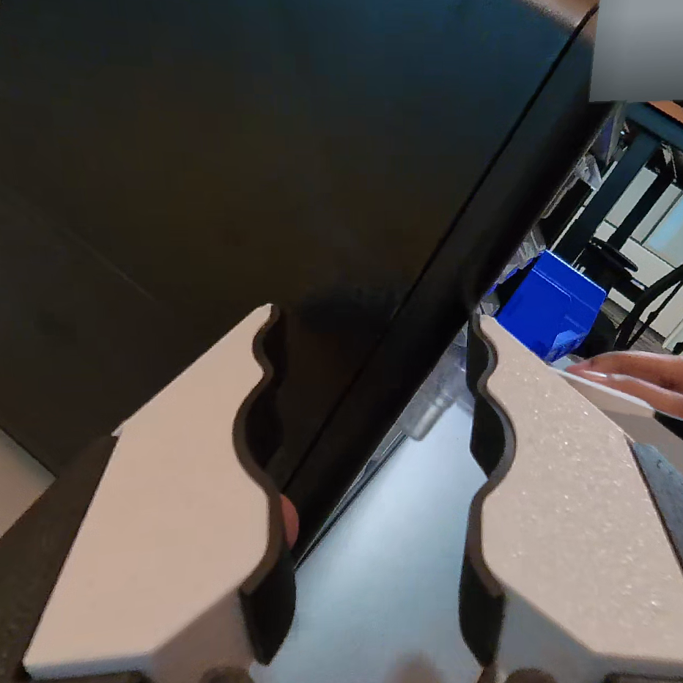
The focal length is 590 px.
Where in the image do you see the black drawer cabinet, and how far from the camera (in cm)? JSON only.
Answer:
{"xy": [263, 94], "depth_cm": 15.3}

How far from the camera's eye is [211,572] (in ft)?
0.235

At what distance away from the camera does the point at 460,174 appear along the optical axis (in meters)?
0.138

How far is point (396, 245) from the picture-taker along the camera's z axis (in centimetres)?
14.7

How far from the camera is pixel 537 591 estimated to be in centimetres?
6.7

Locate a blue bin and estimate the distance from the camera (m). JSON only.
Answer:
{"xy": [552, 307], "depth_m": 0.533}

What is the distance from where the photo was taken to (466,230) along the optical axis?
5.53 inches

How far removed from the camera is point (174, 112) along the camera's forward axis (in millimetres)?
164
